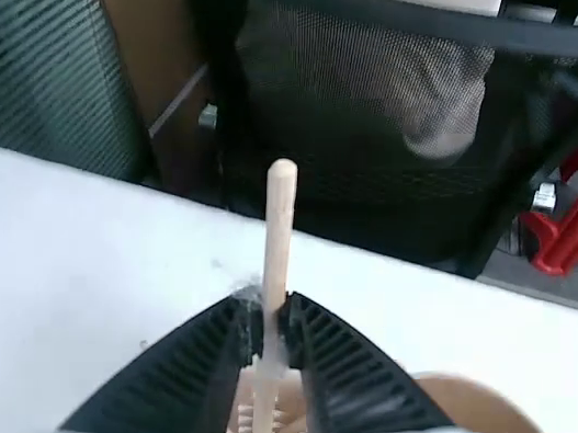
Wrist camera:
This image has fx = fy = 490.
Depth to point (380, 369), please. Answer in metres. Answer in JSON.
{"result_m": 0.101}

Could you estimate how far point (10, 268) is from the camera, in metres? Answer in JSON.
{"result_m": 0.403}

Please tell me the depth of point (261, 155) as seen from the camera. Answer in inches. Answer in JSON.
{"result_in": 25.7}

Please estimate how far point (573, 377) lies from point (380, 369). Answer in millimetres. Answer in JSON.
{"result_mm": 340}

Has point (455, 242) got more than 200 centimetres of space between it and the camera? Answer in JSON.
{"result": false}

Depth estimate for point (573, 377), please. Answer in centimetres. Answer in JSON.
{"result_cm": 36.7}

